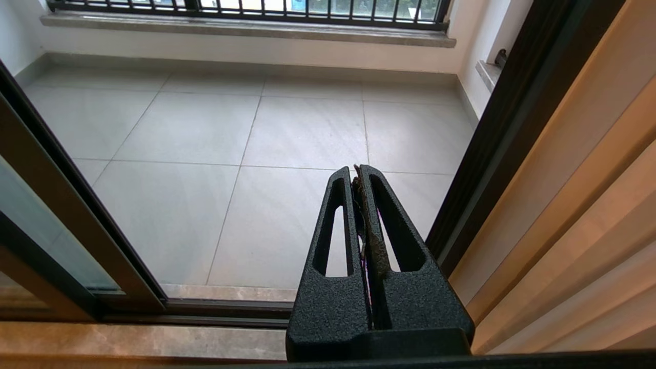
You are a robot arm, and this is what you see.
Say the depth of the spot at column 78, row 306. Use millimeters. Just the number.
922
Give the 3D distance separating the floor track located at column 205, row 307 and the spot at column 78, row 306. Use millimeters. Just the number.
341
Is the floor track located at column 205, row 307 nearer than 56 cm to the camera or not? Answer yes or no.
No.
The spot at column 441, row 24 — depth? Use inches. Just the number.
74.5
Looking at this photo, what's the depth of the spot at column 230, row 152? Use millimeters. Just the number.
1550
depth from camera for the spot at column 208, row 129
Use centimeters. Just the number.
165.2
